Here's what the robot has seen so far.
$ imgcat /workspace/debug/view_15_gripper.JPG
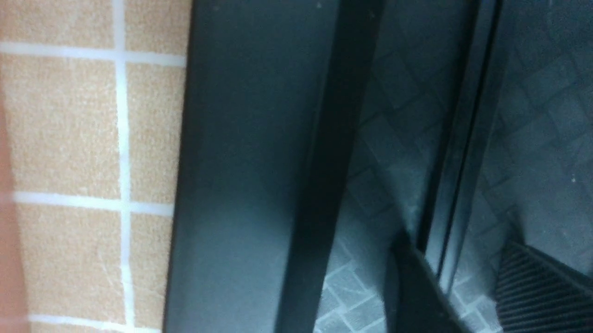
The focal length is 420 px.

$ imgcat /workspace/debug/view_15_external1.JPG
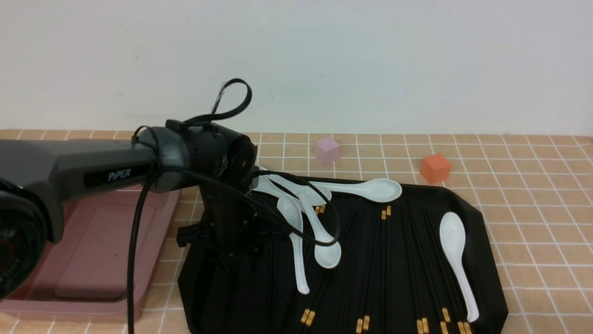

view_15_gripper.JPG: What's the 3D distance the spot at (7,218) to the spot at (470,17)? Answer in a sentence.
That's roughly 12.3cm.
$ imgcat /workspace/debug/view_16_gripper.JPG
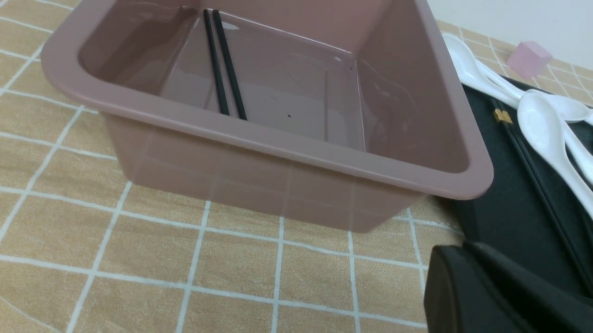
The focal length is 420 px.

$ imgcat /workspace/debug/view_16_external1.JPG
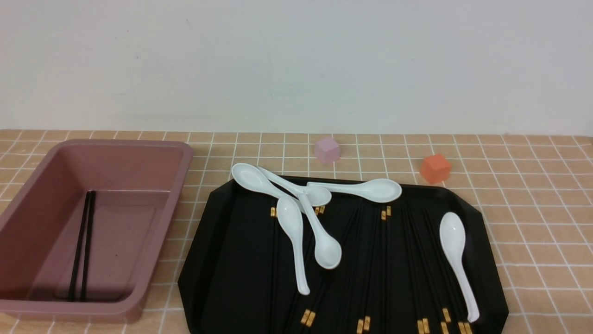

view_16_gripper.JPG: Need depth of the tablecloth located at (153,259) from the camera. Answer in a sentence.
That's 22.4cm.
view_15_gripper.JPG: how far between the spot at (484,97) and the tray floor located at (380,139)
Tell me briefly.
~2.6cm
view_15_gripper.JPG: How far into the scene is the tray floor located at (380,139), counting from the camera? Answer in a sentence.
The tray floor located at (380,139) sits about 10.2cm away.
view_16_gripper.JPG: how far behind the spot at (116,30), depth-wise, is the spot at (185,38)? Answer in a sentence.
My estimate is 14.4cm.
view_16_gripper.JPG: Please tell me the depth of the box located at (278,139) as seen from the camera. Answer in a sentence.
The box located at (278,139) sits about 18.4cm away.
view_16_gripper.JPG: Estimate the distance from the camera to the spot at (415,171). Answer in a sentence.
The spot at (415,171) sits about 20.1cm away.
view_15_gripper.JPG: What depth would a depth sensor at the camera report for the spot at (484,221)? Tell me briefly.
Estimated at 11.1cm.
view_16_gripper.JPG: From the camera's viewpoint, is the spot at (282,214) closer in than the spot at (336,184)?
Nope.
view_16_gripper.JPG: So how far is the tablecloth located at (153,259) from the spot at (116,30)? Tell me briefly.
Straight line: 12.4cm.
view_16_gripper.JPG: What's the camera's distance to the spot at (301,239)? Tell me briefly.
26.3cm, roughly.
